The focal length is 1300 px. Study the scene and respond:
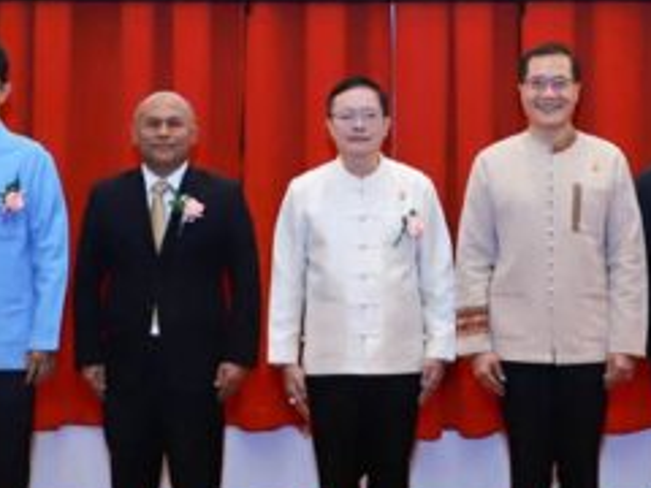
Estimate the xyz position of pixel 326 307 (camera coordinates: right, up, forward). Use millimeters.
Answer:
(6, -164, 3394)

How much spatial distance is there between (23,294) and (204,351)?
0.50 meters

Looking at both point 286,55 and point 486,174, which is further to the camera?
point 286,55

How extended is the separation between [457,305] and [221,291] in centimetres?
63

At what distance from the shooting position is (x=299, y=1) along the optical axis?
5044mm

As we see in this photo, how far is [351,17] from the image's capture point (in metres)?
5.09

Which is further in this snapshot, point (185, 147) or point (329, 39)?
point (329, 39)

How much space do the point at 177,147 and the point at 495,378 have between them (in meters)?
1.03

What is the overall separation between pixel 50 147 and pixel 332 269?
210cm

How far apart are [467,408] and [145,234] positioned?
198cm

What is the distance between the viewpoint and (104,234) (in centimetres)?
351

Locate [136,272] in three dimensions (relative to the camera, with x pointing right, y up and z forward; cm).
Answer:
(-49, -7, 347)

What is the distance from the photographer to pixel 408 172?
3497 mm

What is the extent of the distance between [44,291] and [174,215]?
392mm

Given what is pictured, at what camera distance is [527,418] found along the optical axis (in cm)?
333

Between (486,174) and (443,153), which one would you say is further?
(443,153)

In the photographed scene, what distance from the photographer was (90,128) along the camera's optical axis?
5.25 m

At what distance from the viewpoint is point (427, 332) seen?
344 centimetres

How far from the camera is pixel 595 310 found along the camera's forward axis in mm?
3299

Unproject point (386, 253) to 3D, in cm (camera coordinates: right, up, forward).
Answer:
(16, -2, 341)

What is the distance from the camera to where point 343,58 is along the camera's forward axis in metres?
5.08
